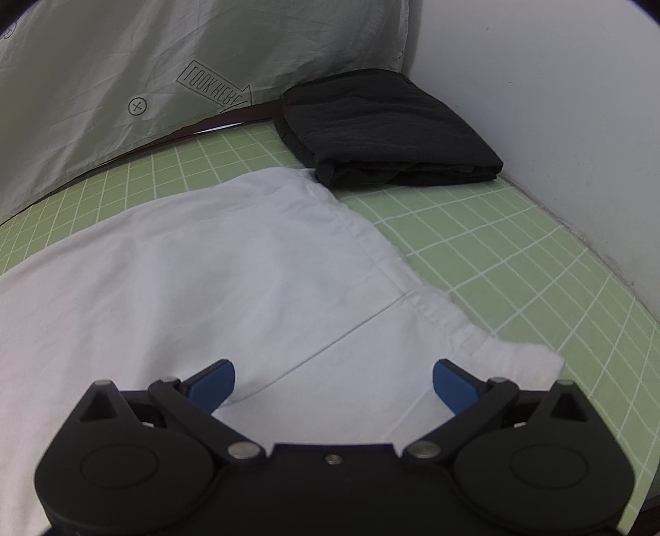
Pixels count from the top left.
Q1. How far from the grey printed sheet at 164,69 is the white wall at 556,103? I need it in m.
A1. 0.528 m

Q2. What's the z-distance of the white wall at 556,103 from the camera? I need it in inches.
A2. 10.7 in

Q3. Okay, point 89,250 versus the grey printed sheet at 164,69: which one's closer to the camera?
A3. point 89,250

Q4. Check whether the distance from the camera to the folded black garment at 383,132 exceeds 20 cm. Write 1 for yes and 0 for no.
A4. 1

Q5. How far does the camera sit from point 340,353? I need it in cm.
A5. 18.4 cm

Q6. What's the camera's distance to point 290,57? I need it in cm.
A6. 37.4 cm

